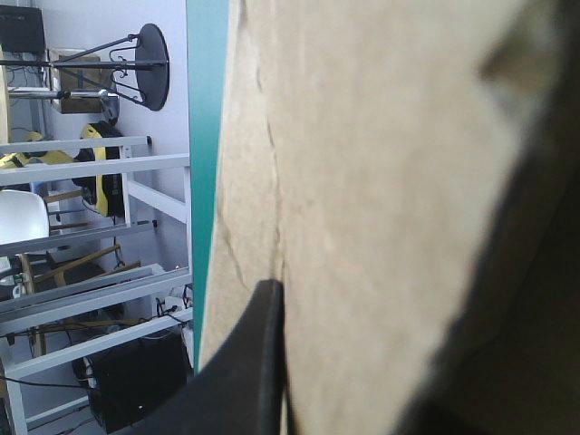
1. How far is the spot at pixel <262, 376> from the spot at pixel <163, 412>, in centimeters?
1.7 centimeters
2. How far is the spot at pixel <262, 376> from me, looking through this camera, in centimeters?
7.3 centimeters
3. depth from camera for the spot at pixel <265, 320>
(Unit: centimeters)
9.3 centimeters
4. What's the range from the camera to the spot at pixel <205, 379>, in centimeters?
7.3 centimeters
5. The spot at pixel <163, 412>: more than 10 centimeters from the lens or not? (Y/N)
N
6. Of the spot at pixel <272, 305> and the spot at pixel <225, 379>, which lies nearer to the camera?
The spot at pixel <225, 379>
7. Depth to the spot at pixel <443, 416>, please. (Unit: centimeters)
6.1 centimeters
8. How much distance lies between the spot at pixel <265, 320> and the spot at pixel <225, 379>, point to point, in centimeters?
2.1 centimeters
